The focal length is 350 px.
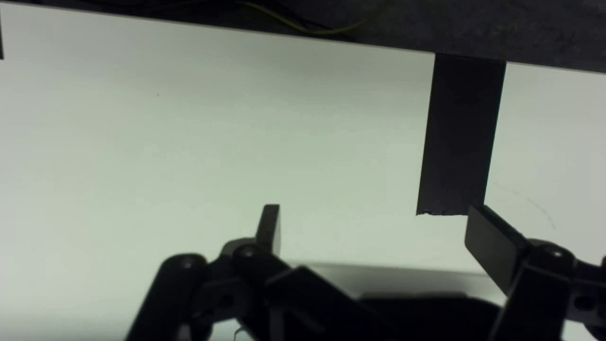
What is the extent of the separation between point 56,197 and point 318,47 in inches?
8.06

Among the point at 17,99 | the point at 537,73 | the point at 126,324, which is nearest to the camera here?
the point at 17,99

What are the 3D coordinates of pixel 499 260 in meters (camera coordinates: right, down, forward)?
(0.074, 0.034, 0.132)

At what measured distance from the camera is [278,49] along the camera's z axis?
0.737ft

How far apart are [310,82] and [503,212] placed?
0.179 meters

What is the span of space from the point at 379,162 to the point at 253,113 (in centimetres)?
9.5

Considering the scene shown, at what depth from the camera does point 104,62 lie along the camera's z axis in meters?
0.219

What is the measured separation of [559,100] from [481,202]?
0.090 meters

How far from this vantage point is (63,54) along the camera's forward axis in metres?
0.217

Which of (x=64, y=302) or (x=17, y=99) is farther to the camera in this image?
(x=64, y=302)

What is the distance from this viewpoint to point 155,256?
254 millimetres

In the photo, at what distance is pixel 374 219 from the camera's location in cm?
26.1

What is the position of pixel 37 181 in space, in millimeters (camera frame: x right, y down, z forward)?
(-180, 7, 234)

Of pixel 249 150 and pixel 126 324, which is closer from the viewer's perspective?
pixel 249 150

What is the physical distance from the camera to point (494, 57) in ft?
3.309

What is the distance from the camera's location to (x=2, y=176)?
0.232 meters

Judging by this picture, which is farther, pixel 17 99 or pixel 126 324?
pixel 126 324

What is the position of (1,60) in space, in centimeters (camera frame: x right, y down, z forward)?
(-18.7, -6.9, 21.5)

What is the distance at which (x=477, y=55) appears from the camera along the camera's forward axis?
100.5 centimetres

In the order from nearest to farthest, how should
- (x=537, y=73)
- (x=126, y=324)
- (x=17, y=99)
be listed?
(x=17, y=99), (x=537, y=73), (x=126, y=324)

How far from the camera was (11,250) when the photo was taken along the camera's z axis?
0.244 meters

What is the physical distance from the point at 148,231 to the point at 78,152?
2.74 inches

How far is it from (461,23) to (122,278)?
41.35 inches
